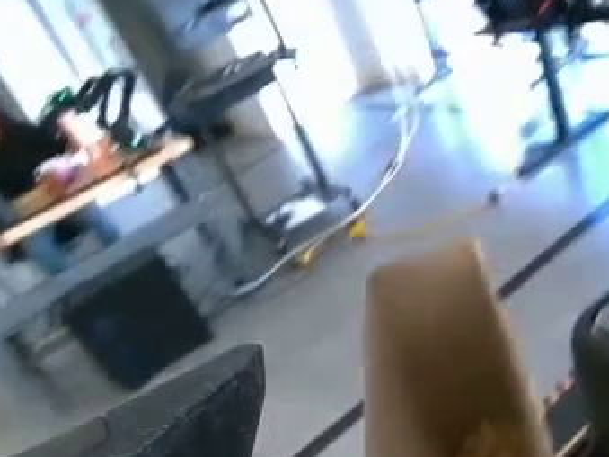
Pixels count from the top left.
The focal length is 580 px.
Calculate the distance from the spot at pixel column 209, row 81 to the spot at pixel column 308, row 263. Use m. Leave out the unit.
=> 1.05
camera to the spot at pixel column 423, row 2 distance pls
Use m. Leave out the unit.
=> 4.35
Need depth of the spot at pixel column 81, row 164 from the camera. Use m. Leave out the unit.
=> 2.91
